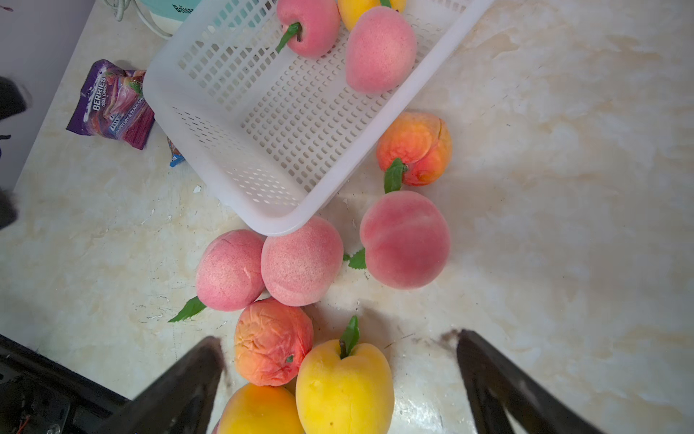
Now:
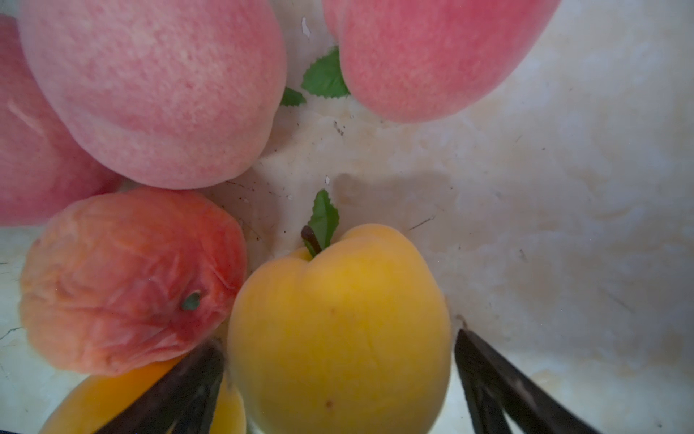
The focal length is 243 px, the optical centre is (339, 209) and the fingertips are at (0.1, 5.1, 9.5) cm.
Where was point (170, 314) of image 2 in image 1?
[282, 363]
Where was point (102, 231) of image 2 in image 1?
[267, 323]
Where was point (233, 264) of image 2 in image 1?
[308, 343]
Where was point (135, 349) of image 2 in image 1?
[269, 375]
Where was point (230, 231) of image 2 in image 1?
[308, 326]
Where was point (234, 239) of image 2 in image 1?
[309, 330]
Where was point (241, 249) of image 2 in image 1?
[311, 335]
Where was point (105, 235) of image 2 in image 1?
[268, 325]
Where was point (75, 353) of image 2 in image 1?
[252, 371]
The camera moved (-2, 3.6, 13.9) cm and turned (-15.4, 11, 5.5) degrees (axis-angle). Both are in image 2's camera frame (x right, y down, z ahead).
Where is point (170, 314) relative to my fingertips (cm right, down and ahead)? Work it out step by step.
Same point in image 1: (282, 363)
Lens distortion: small
Without the rotation = (282, 363) rotated by (15.4, -11, -5.5) degrees = (252, 295)
Parallax in x = 252 - 170 = 82 px
Pixels from centre = 252 - 339 = -87 px
Depth = (focal length * move right - pixels from centre * move ahead) / parallax = (243 * (-2) - (-87) * 13.9) / 82 = (-486 - (-1209.3)) / 82 = 723.3 / 82 = 8.8 cm
Right of the camera ~ -6.1 cm
Down from the camera ~ 3.6 cm
Offset = (right, down, depth) - fingertips = (-6.1, 3.6, 8.8) - (0.1, 5.1, 9.5) = (-6.2, -1.5, -0.7) cm
Would closing now pinch that exact spot? no
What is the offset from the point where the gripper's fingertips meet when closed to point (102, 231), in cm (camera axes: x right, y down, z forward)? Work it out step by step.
Same point in image 1: (267, 323)
Lens distortion: small
Without the rotation = (267, 323) rotated by (15.4, -11, -5.5) degrees = (230, 264)
Parallax in x = 230 - 102 = 128 px
Pixels from centre = 230 - 339 = -109 px
Depth = (focal length * move right - pixels from centre * move ahead) / parallax = (243 * (-2) - (-109) * 13.9) / 128 = (-486 - (-1515.1)) / 128 = 1029.1 / 128 = 8.0 cm
Right of the camera = (x - centre x) * depth / focal length = (102 - 339) * 8.0 / 243 = -7.8 cm
Down from the camera = (y - centre y) * depth / focal length = (231 - 209) * 8.0 / 243 = 0.7 cm
Offset = (right, down, depth) - fingertips = (-7.8, 0.7, 8.0) - (0.1, 5.1, 9.5) = (-7.9, -4.4, -1.5) cm
Would closing now pinch that exact spot? no
